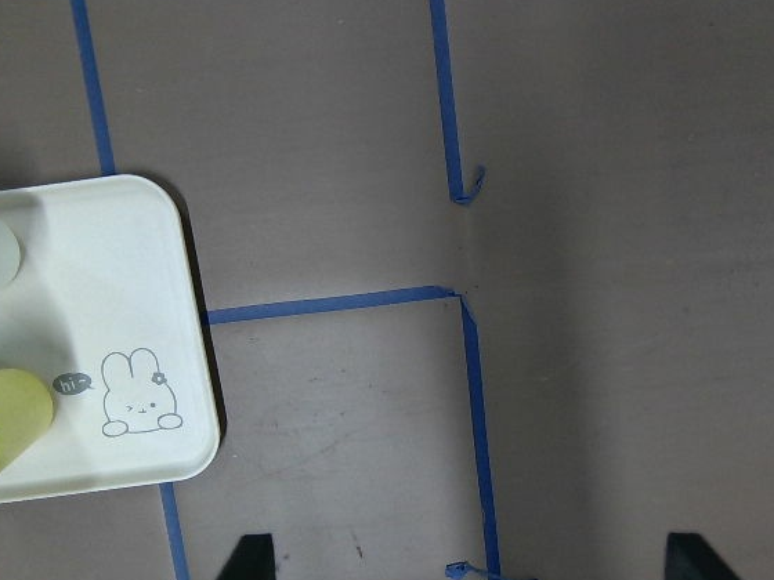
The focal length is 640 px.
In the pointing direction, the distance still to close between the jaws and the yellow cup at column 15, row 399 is twenty-six centimetres.
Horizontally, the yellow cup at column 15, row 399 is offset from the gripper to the left.
